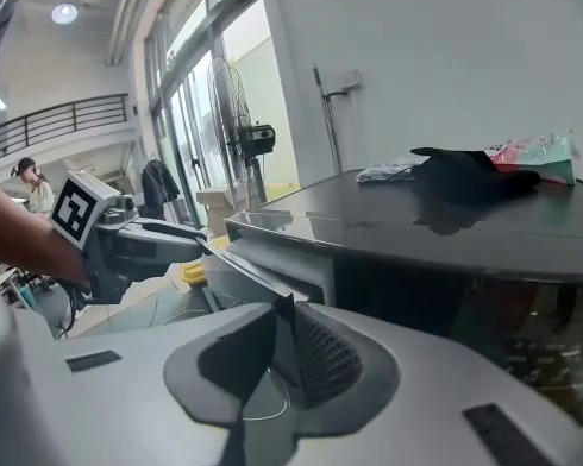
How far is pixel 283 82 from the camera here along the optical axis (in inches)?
30.95

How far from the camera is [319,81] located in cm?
65.8

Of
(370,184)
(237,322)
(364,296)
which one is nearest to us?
(237,322)

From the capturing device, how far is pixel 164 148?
2.939m

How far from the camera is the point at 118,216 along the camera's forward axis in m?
0.168

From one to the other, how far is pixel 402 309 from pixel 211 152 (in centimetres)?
249.5

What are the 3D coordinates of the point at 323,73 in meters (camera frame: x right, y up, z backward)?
(0.160, 0.760, -0.663)

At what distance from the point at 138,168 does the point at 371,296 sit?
17.055 ft

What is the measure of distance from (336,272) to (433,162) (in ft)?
0.681

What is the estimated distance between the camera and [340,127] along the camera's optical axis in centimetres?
75.0

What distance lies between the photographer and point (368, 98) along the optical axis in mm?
622

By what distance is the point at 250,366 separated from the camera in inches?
3.46

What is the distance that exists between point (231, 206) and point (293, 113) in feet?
2.494

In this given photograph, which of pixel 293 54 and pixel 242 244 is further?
pixel 293 54

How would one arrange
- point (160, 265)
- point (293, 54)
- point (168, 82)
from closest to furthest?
point (160, 265)
point (293, 54)
point (168, 82)

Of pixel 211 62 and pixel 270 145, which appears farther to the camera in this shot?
pixel 211 62

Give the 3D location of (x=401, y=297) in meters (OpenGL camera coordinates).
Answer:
(0.073, -0.044, -0.107)

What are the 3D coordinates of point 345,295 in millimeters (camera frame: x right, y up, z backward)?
(43, -50, -138)

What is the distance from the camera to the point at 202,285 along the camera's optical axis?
0.764m

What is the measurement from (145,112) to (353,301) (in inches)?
189.59

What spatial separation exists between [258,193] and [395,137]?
0.712 meters

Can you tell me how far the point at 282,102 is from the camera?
1186mm

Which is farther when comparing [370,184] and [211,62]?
[211,62]
